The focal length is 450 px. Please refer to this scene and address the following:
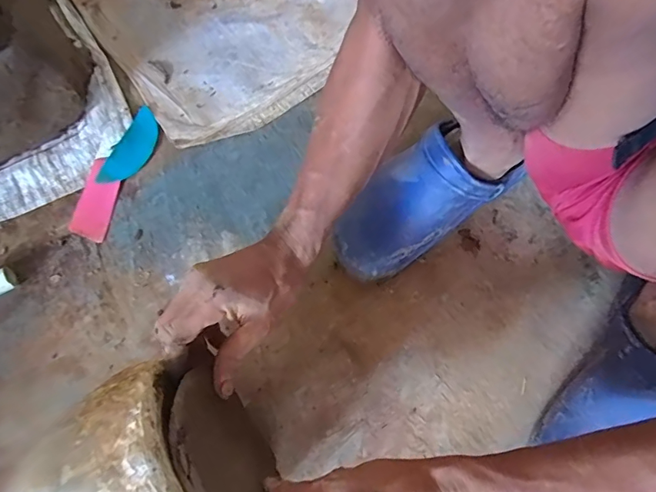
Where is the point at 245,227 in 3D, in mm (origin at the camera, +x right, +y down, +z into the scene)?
(-97, -21, 537)

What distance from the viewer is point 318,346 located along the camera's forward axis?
1.575ft

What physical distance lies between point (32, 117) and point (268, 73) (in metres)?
0.290

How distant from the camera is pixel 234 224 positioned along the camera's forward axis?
538 mm

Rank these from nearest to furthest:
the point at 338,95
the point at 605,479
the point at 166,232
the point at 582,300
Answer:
the point at 605,479, the point at 338,95, the point at 582,300, the point at 166,232

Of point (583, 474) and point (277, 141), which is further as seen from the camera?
point (277, 141)

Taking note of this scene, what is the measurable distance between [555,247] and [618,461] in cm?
27.6

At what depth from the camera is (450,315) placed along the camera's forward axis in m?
0.487

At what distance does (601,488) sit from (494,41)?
260 millimetres

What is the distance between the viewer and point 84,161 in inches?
22.79

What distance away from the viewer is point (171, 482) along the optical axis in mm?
277

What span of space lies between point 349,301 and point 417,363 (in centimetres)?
9.6

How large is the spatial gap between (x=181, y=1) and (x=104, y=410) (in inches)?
23.70

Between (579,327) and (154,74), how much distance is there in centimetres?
61.0

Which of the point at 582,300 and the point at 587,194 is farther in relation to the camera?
the point at 582,300

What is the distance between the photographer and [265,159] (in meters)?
0.570

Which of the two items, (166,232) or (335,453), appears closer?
(335,453)

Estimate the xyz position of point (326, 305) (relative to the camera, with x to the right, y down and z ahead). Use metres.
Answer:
(-0.002, 0.065, 0.494)

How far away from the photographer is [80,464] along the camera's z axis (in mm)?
285

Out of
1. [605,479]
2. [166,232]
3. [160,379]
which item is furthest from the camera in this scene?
[166,232]

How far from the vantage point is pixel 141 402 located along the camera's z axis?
1.007 ft

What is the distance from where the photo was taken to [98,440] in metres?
0.291

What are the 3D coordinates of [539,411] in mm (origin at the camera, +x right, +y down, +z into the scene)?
(208, 163, 444)
